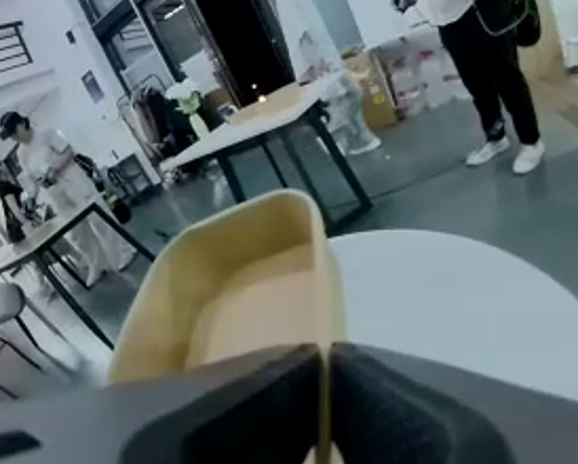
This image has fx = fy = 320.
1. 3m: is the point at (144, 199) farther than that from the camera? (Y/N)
Y
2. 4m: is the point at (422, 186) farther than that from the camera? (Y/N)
N
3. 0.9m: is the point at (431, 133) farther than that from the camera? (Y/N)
Y
